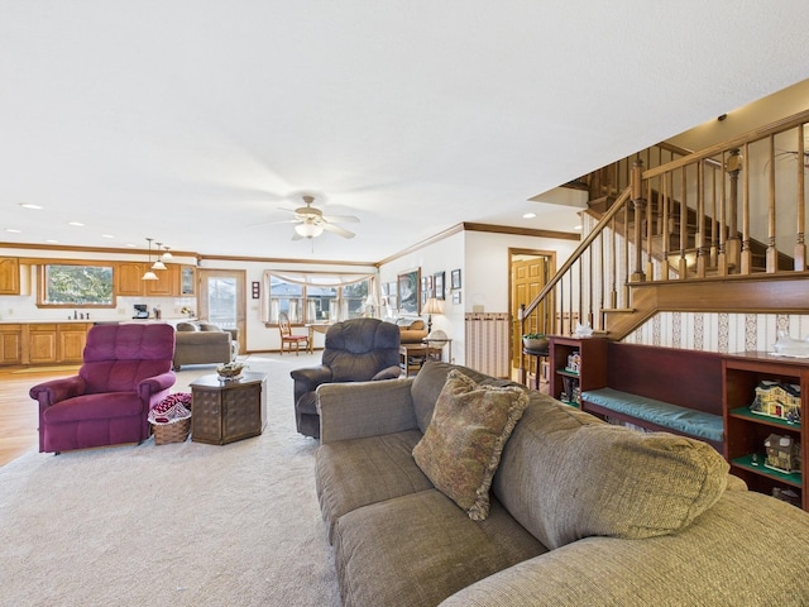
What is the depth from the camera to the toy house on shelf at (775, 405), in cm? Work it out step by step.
Edge pixels: (750, 405), (801, 404)
True span across the view ≈ 25.6 cm
Span in pixels = √((801 - 750)² + (405 - 404)²) = 51 px
Focal length ≈ 350 px
Depth = focal length · true span / span in pixels = 350 · 25.6 / 51 = 175.7 cm
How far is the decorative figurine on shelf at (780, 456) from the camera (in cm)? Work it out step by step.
Edge pixels: (783, 435), (783, 473)
True span across the view ≈ 19.0 cm
Span in pixels = 473 - 435 = 38 px
Depth = focal length · true span / span in pixels = 350 · 19.0 / 38 = 175.0 cm
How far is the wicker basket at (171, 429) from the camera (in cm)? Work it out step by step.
Edge pixels: (152, 434), (190, 428)
True span across the view ≈ 31.5 cm
Span in pixels = √((190 - 152)² + (434 - 428)²) = 38 px
Depth = focal length · true span / span in pixels = 350 · 31.5 / 38 = 290.1 cm
